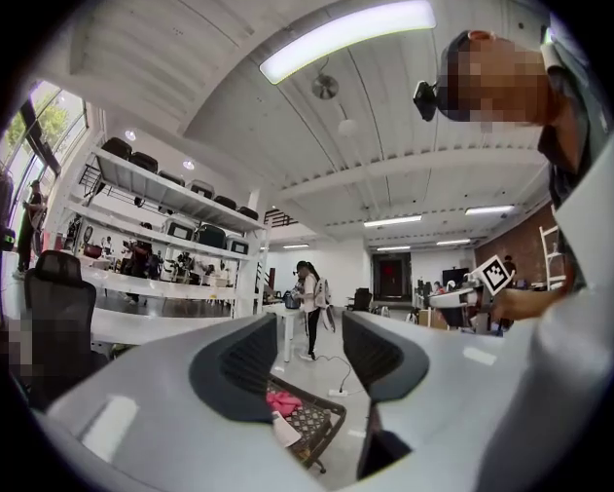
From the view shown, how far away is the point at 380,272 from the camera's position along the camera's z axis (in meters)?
5.444

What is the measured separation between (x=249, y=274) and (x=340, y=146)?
6.923ft

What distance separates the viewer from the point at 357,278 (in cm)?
462.1

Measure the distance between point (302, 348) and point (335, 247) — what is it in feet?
11.778

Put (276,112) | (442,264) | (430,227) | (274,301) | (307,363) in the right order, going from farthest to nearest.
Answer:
(442,264) > (430,227) > (274,301) > (307,363) > (276,112)

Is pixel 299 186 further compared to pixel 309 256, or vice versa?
pixel 309 256

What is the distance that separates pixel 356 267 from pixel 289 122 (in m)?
4.396

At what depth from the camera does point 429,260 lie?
4.756 metres

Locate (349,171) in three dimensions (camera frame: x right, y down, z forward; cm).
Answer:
(63.3, -110.0, 197.8)

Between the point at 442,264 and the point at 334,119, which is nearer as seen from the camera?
the point at 334,119

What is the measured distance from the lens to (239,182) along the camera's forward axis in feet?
6.979

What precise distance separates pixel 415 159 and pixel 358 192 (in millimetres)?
1229

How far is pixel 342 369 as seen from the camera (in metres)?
1.651

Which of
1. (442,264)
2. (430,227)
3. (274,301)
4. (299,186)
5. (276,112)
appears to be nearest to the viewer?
(276,112)

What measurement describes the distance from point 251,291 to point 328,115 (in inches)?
94.04

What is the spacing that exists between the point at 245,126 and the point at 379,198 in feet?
8.569

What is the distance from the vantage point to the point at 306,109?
118.4 cm

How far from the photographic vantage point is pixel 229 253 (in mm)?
1327

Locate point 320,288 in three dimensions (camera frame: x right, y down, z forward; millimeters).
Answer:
(201, 639, 2124)

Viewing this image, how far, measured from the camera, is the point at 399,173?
1.951 meters

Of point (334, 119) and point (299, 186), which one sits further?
point (299, 186)

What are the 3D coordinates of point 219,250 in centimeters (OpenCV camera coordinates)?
(-81.0, 4.8, 124.3)

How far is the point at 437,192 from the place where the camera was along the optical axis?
2.147 metres
